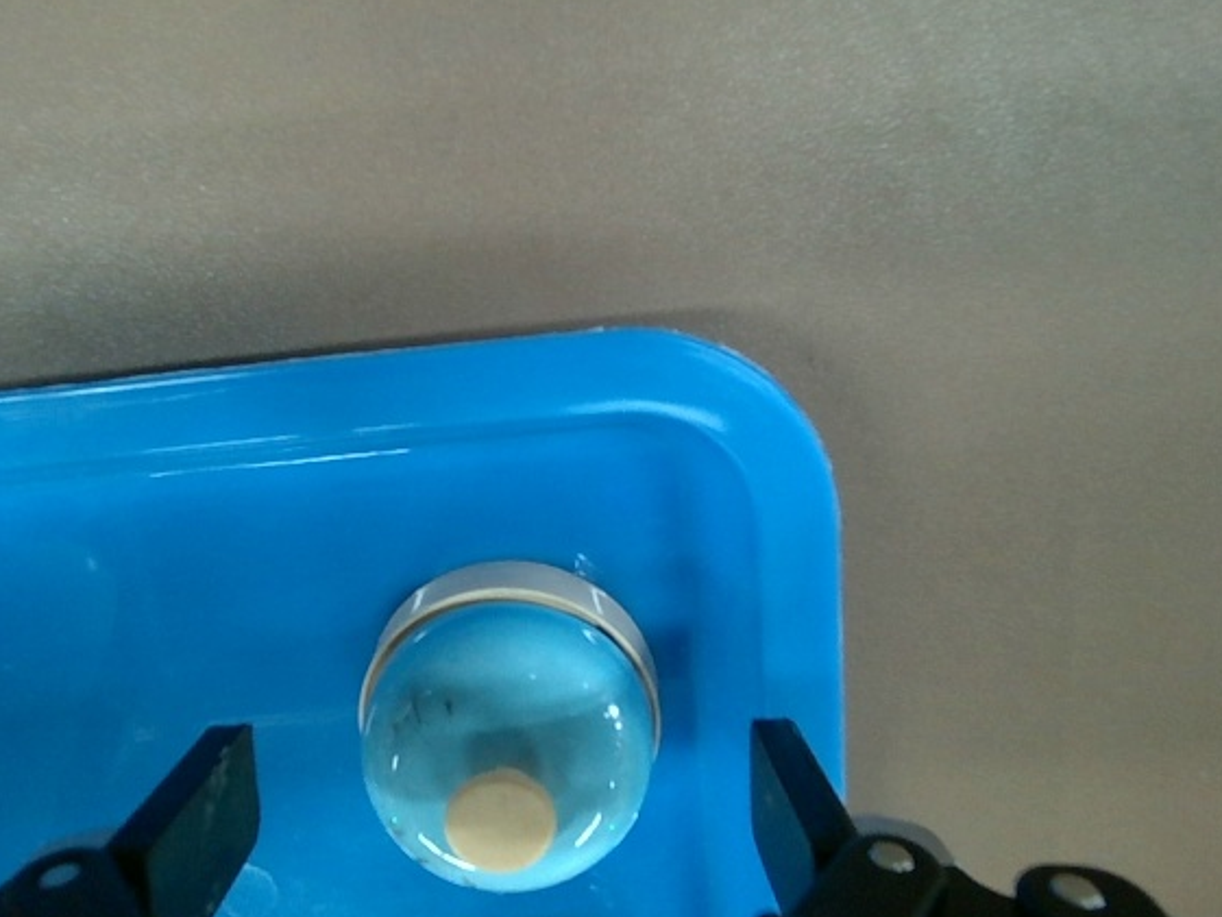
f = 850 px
I'd like to know the width of the blue bell. Measure in inches. Number only. Answer: 2.3
